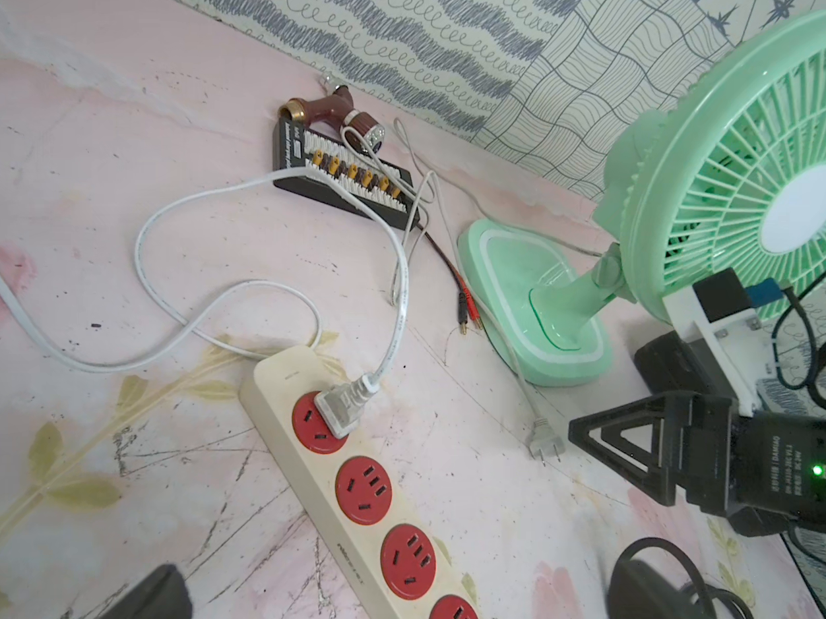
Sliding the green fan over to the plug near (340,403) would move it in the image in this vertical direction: down.
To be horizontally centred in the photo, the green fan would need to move left.
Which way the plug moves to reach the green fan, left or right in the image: right.
